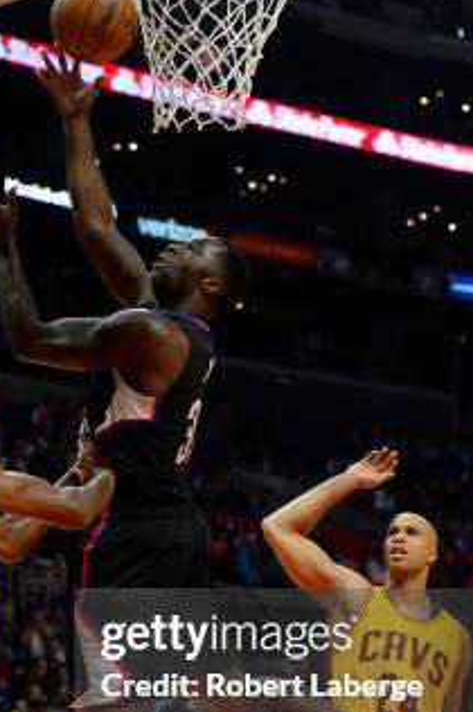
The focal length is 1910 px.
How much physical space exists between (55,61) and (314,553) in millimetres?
1949

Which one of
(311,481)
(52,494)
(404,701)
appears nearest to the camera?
(52,494)

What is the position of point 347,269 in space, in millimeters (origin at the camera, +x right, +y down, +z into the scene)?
(1996, -1551, 34339)

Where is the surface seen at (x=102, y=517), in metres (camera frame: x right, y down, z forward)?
(-0.40, 0.48, 5.67)

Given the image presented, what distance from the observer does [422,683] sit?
6.85 m

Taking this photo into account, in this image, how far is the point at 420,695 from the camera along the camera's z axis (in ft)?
22.5

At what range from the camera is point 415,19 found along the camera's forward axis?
34412 millimetres

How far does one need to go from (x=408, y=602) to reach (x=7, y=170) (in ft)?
78.8

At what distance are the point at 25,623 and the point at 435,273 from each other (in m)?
16.0

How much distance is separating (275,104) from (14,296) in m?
25.2

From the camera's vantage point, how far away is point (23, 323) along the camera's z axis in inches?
215

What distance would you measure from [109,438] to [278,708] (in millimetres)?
948

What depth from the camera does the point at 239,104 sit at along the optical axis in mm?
7800

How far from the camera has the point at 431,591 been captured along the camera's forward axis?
28.2 m

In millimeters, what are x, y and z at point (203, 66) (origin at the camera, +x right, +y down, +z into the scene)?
(-138, -1213, 8049)

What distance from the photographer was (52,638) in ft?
66.0

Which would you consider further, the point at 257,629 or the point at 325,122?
the point at 325,122

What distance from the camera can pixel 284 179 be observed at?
111ft

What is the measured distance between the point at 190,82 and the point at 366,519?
2327 centimetres

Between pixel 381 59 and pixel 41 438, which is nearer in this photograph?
pixel 41 438

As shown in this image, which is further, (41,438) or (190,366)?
(41,438)

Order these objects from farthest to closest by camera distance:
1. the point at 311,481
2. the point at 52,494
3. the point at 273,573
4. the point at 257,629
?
the point at 311,481 → the point at 273,573 → the point at 257,629 → the point at 52,494

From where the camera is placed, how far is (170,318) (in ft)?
18.7
